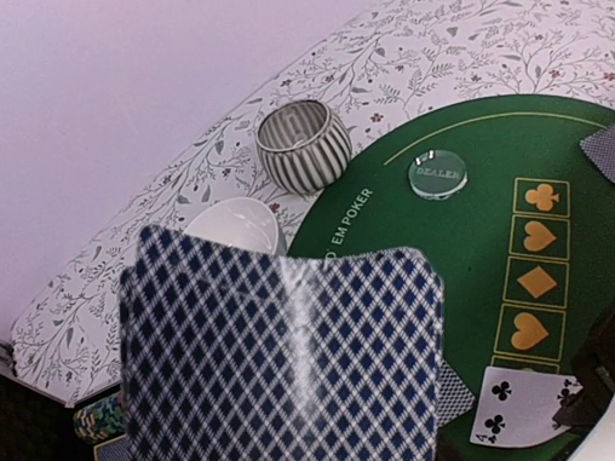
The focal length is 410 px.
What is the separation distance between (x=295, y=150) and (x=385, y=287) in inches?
13.42

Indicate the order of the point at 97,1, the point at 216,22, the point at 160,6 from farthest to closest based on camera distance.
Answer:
the point at 216,22, the point at 160,6, the point at 97,1

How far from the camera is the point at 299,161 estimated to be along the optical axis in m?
0.41

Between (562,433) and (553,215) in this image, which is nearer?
(562,433)

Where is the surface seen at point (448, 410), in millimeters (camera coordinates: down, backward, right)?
(136, -279, 106)

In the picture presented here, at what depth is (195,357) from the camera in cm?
6.0

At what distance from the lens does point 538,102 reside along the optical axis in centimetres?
41.5

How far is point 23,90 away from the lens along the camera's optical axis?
420 millimetres

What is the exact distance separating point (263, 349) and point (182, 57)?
1.871 feet

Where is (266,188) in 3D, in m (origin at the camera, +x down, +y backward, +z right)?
(-0.051, -0.497, -0.049)

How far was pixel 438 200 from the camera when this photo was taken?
0.39 meters

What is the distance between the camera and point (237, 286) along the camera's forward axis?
0.07 metres

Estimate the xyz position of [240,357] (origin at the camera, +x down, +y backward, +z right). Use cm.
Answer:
(2.0, -6.2, -1.1)

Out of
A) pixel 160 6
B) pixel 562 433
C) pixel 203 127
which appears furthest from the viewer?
pixel 203 127

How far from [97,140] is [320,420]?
56.9 centimetres

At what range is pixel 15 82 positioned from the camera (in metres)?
0.41

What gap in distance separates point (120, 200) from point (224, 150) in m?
0.18

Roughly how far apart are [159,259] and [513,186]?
15.03 inches

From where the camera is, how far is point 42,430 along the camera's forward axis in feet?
1.06

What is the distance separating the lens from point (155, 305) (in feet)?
0.20

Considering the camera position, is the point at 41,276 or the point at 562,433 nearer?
the point at 562,433

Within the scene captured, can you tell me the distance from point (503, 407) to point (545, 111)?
32.4cm

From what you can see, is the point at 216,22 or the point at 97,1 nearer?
the point at 97,1
